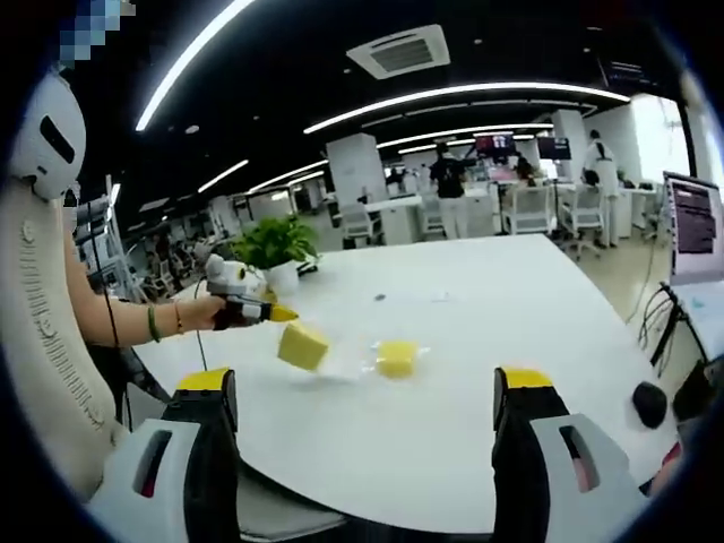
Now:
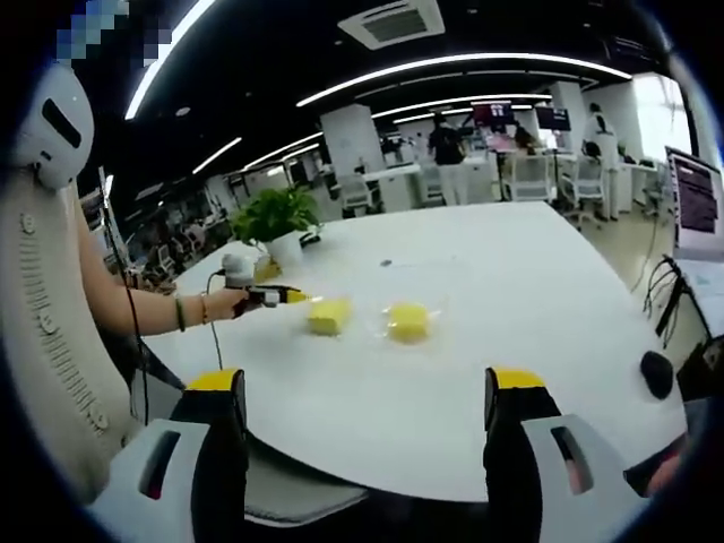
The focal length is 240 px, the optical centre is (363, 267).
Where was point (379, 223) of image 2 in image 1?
[377, 256]
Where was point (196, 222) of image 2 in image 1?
[198, 240]
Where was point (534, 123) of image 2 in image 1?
[535, 153]
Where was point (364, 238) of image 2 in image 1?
[361, 270]
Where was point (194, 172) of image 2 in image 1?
[199, 190]
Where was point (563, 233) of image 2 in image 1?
[560, 265]
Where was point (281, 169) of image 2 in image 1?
[285, 194]
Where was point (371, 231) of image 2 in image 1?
[368, 264]
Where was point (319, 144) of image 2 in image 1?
[324, 171]
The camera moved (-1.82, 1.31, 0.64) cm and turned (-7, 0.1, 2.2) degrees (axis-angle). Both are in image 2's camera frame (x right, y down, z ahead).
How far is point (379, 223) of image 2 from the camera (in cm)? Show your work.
In image 1: (377, 256)
Lens distortion: small
Corrected for the turn = (377, 256) rotated by (7, -0.1, -2.2) degrees = (376, 226)
Shift in x = 376 − 379 = -3 px, too small to triangulate
Depth ≈ 116.5 cm
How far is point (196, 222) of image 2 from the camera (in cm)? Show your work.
In image 1: (198, 240)
Lens distortion: too large to triangulate
Depth ≈ 478.4 cm
